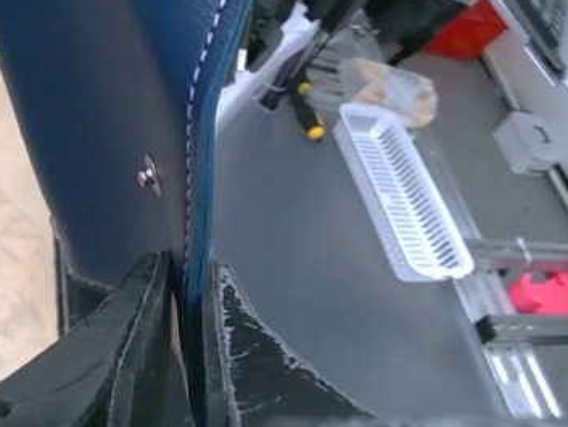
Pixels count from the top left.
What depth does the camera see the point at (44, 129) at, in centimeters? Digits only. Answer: 14.8
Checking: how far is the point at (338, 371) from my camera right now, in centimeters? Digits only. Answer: 75.8
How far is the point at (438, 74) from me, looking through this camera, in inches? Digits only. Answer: 113.4
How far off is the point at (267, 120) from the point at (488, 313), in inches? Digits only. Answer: 15.0
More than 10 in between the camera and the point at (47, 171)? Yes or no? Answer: No.
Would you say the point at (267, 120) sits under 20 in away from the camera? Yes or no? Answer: No.
